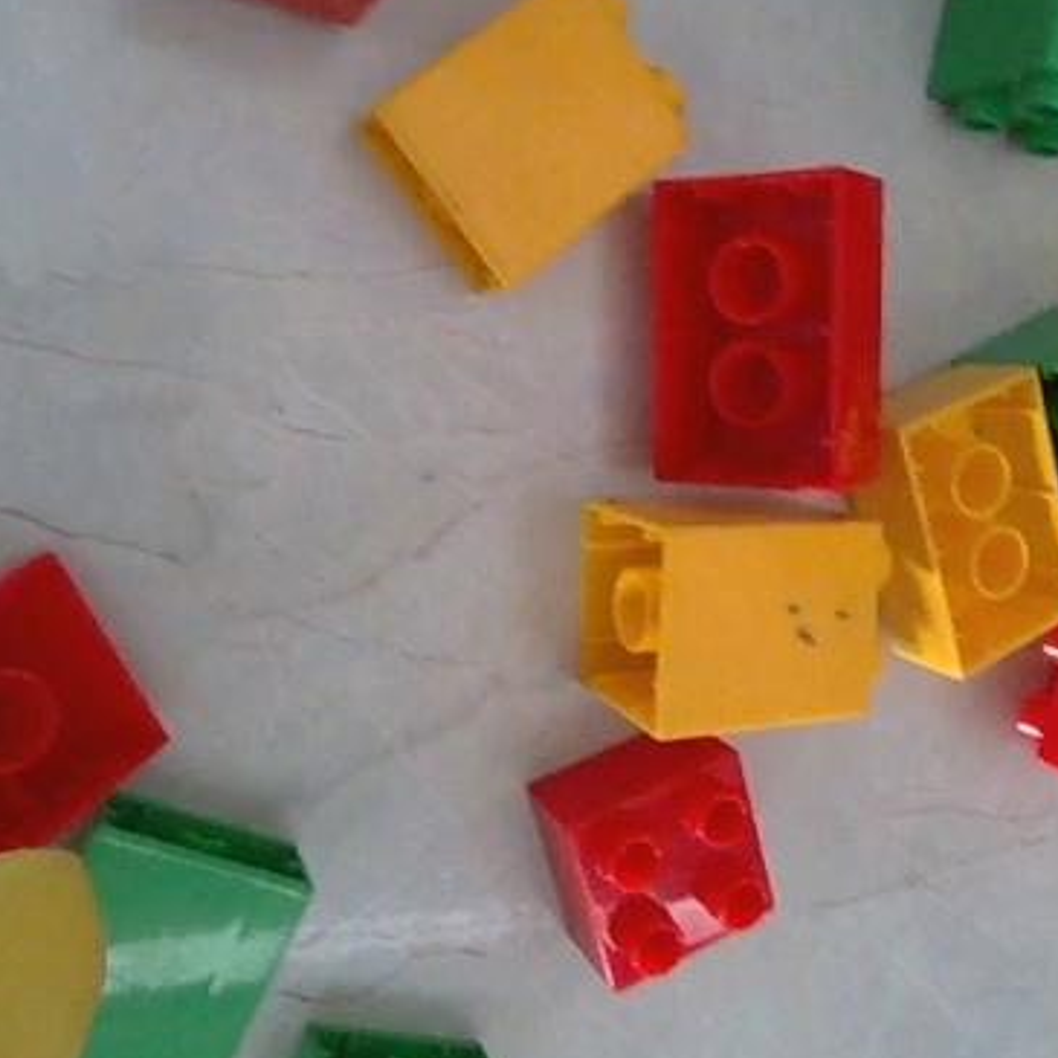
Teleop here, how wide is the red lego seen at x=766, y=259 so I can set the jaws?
~0.035 meters.

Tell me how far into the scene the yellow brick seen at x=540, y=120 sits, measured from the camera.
~0.163 meters.

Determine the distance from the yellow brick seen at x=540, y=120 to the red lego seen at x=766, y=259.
~0.040 meters.

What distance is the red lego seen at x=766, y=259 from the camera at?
~0.174 meters.

